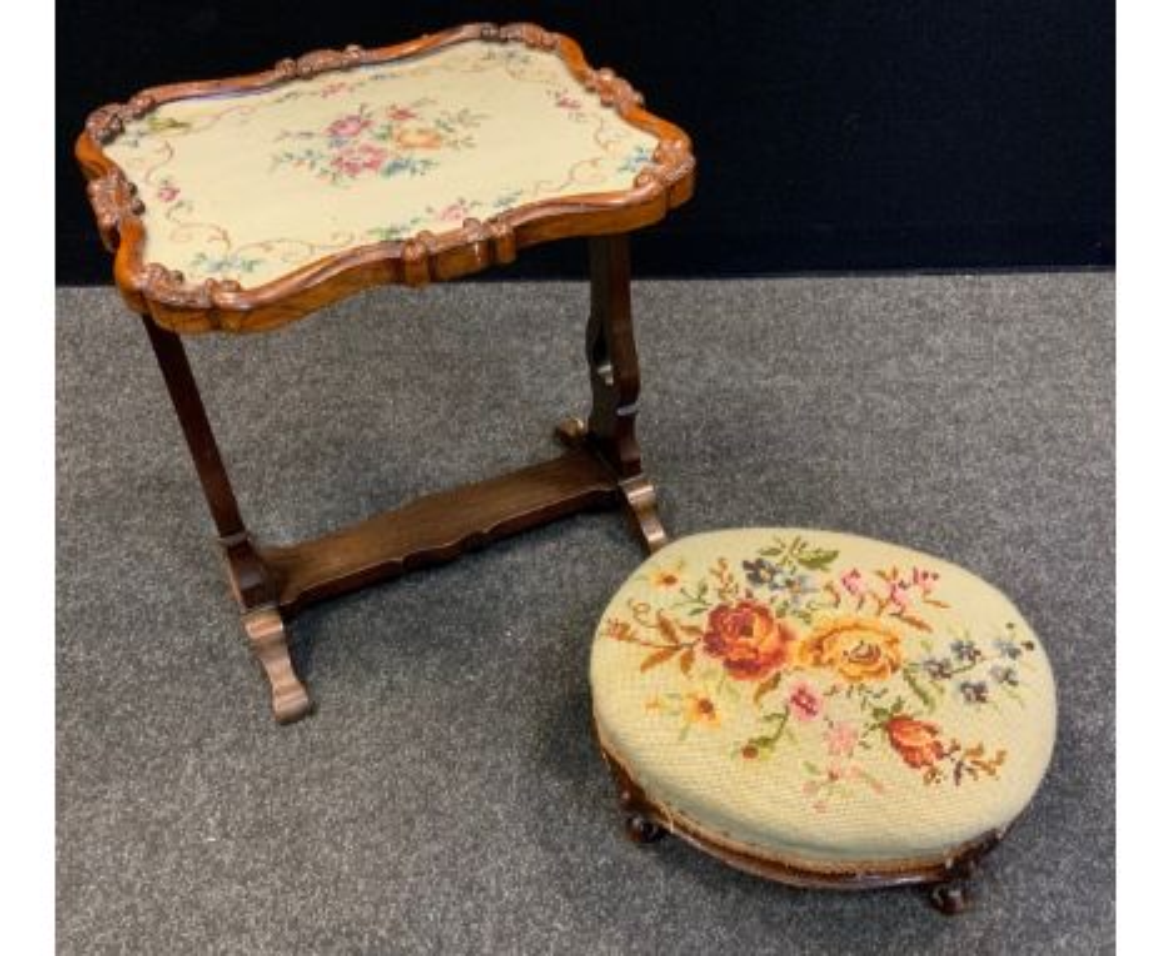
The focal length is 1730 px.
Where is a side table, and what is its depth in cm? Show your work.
Location: (381, 218)
Opposite edges: (251, 644), (501, 28)
Size in pixels = √((501 - 251)² + (644 - 28)²) = 665 px
Real size ≈ 66.9 cm
Distance = focal length · real size / size in pixels = 1730 · 66.9 / 665 = 174.0 cm
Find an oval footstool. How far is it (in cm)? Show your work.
Location: (821, 709)
Opposite edges: (591, 659), (1047, 754)
Size in pixels = √((1047 - 591)² + (754 - 659)²) = 466 px
Real size ≈ 43.4 cm
Distance = focal length · real size / size in pixels = 1730 · 43.4 / 466 = 161.1 cm
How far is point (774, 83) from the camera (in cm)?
236.6
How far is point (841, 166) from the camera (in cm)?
245.2
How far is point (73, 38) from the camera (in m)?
2.362
